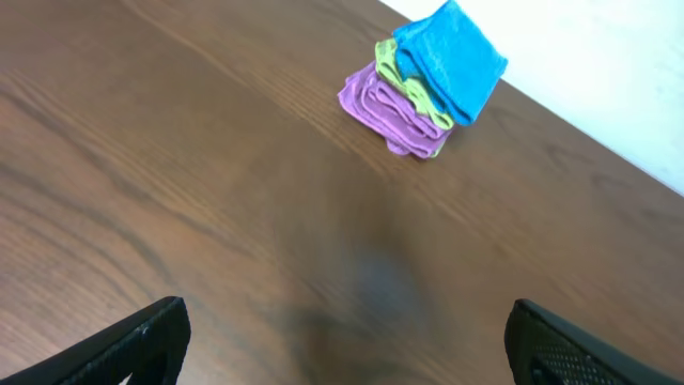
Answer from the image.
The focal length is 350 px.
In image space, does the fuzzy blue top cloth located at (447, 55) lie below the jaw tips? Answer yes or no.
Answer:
No
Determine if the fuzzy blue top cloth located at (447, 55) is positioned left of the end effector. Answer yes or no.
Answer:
No
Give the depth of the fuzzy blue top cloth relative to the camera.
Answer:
40.9cm
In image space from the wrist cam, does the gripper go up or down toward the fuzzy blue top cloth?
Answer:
Up
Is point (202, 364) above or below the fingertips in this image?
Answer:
Below
